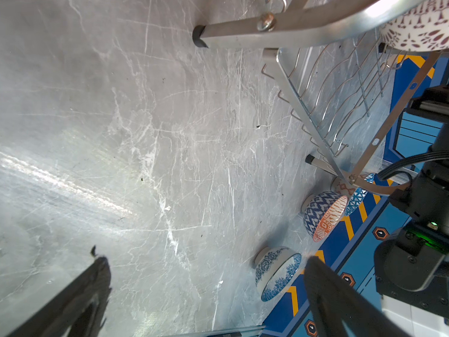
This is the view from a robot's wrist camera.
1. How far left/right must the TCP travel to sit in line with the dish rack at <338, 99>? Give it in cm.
right by 24
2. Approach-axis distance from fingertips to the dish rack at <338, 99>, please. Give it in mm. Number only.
302
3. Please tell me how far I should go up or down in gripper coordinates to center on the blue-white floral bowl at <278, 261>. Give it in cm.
down by 26
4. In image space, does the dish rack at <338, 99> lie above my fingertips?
yes
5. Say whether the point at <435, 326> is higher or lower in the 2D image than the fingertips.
lower
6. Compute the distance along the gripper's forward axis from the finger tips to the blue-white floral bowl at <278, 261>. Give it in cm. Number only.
20
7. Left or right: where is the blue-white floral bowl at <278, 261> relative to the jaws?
right
